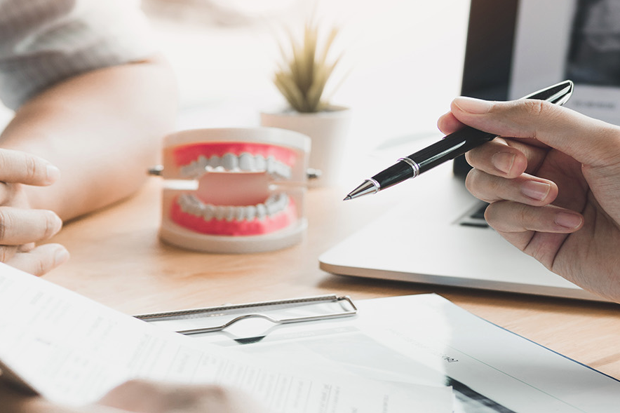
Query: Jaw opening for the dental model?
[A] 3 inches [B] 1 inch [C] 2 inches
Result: A
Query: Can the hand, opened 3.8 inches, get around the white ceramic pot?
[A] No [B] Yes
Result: B
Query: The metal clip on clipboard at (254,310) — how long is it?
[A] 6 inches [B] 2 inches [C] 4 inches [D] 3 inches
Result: C
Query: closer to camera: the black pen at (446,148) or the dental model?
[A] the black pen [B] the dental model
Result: A
